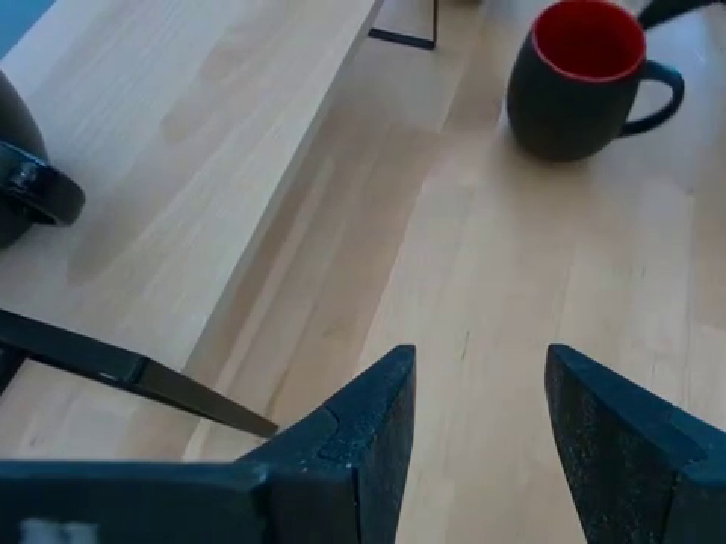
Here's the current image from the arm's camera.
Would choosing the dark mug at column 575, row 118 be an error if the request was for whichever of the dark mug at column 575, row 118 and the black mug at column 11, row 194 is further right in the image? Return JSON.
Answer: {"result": "no"}
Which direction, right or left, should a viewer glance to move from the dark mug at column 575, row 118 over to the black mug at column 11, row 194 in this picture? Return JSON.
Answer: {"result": "left"}
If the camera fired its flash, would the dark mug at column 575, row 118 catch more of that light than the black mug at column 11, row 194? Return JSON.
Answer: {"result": "no"}
